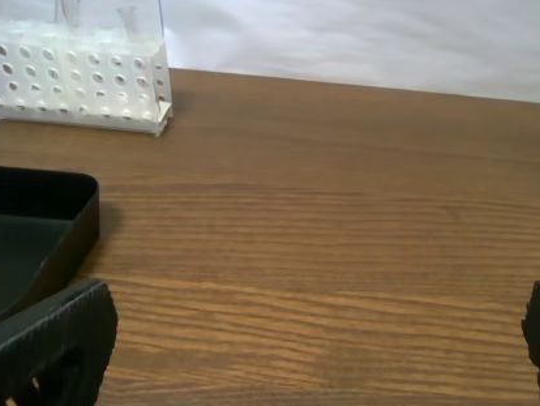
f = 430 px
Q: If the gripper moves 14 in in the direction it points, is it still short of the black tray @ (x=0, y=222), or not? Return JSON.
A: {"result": false}
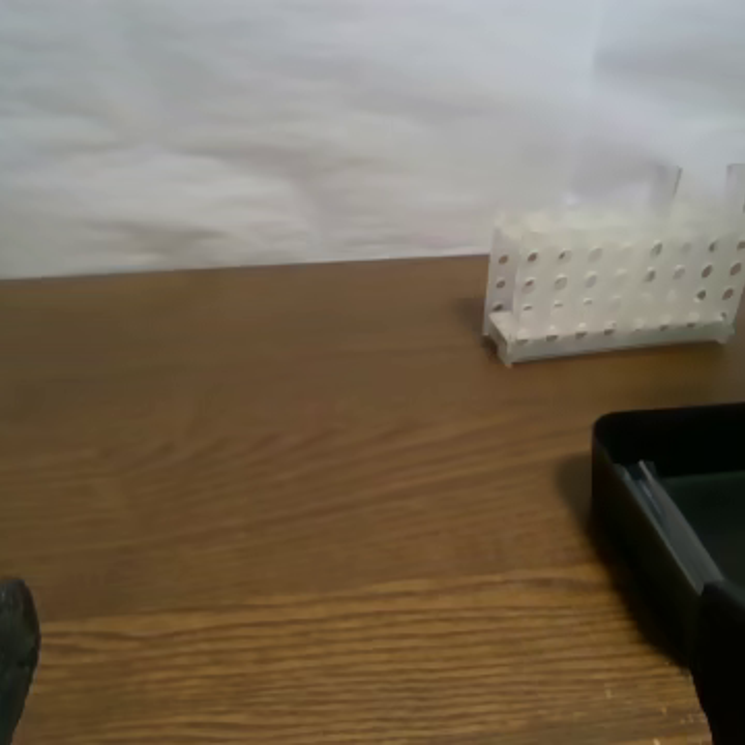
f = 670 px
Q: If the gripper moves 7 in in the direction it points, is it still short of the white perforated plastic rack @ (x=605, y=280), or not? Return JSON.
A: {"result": true}
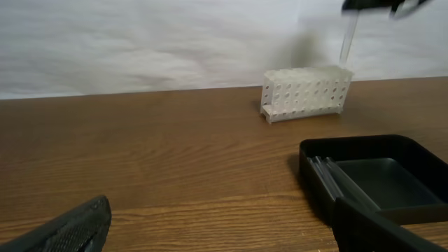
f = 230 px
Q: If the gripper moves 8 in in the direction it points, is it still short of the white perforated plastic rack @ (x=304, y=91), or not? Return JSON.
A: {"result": true}
